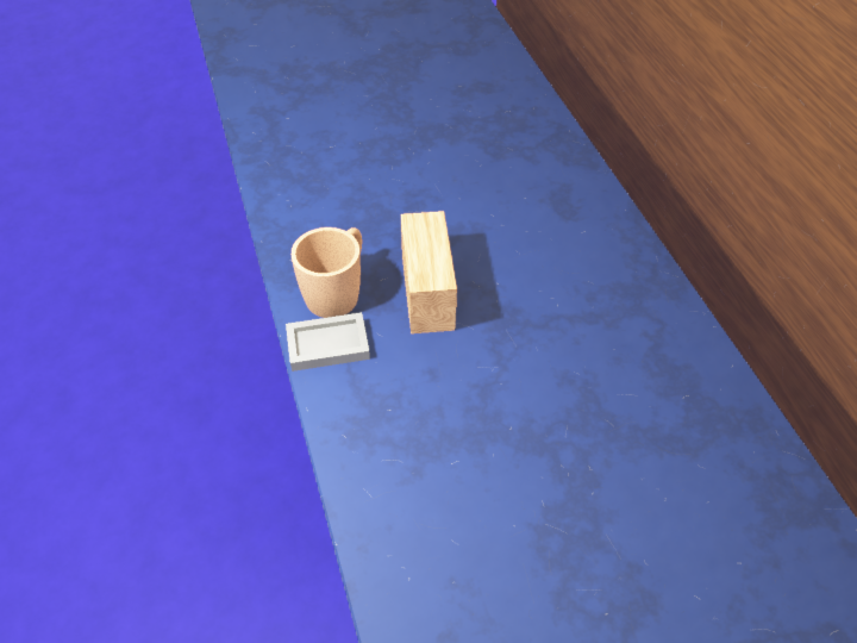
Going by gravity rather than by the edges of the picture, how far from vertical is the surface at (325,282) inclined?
1°
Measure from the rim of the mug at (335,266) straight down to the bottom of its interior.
0.079 metres
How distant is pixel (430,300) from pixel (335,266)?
0.151 metres
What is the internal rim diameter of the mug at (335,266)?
0.070 metres
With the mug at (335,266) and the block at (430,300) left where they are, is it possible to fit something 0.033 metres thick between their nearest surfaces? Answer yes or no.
yes
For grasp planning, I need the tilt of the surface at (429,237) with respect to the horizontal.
0°
